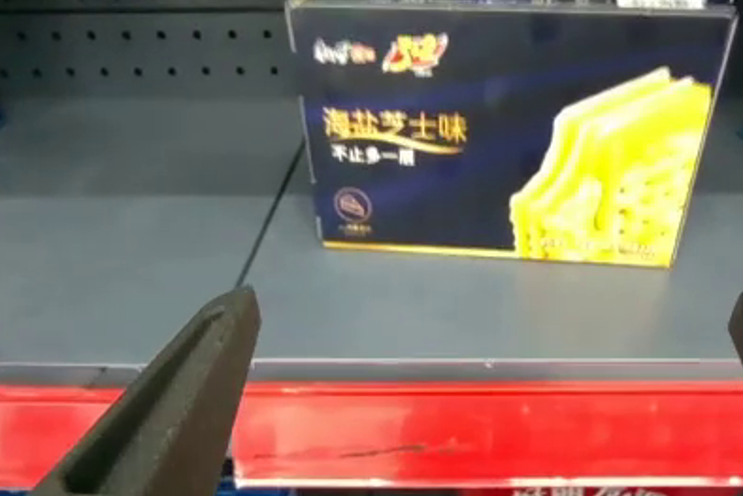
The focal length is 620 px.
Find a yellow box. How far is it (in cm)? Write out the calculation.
Position in the image: (513, 149)
Edge pixels: (300, 108), (705, 132)
Apparent size = √((705 - 300)² + (132 - 108)²) = 406 px
Actual size ≈ 17.1 cm
Depth = focal length × actual size / apparent size = 620 × 17.1 / 406 = 26.1 cm
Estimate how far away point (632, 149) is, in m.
0.264
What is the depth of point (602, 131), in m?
0.259
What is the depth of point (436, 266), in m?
0.293
